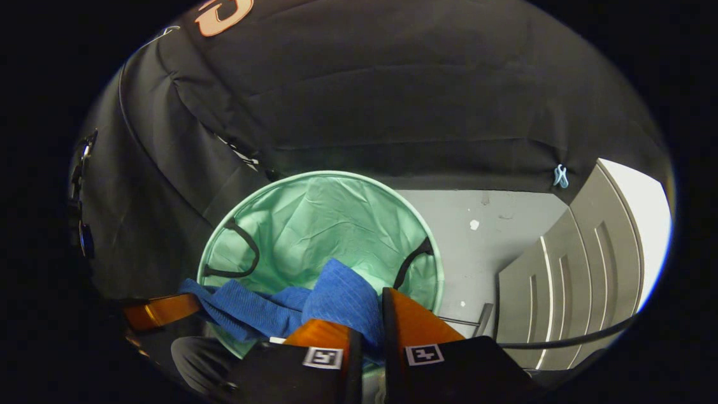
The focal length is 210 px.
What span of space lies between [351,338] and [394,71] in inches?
29.45

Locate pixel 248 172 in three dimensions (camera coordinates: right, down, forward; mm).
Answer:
(-542, -168, 890)

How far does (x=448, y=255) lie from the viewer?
0.886 m

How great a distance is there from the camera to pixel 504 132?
0.660 meters

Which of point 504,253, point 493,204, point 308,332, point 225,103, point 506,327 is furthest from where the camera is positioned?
point 493,204

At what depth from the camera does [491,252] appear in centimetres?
81.7

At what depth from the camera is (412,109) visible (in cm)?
67.3

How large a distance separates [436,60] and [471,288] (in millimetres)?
1038

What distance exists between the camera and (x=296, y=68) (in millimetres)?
544

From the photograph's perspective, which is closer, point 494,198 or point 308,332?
point 308,332

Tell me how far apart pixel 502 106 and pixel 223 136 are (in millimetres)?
1251

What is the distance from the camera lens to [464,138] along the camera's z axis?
0.746 meters

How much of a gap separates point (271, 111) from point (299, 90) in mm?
174

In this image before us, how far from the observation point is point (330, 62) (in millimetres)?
526

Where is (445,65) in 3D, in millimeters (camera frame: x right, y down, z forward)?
(280, -519, 489)

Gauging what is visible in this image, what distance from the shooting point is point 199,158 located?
2.316 ft

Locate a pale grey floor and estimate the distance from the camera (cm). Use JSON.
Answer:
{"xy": [490, 228], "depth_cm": 88.6}

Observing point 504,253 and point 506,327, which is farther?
point 504,253

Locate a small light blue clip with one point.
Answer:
(560, 176)
